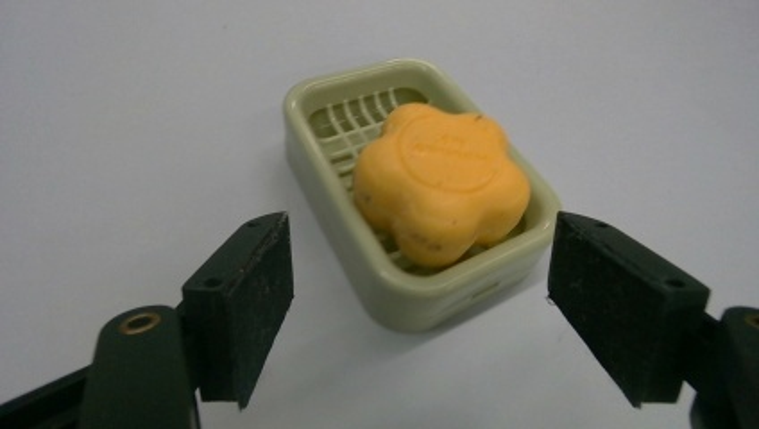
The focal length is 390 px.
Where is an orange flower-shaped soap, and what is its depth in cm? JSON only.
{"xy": [439, 183], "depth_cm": 13.9}
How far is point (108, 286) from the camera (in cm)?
15.2
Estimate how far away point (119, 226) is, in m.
0.168
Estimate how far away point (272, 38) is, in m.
0.257
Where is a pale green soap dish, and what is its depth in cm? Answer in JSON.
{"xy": [394, 290], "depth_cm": 13.1}
